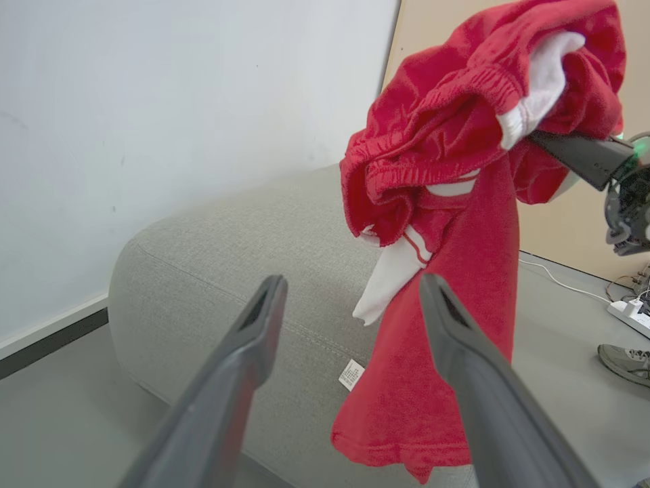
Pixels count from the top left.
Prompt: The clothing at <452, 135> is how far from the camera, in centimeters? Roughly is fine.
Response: 20

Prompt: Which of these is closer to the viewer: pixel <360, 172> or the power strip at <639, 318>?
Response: pixel <360, 172>

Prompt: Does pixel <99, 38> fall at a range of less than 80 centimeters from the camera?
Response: yes

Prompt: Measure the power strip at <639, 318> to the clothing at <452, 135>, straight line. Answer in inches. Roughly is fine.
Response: 59

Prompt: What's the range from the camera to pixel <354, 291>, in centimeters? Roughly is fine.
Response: 40

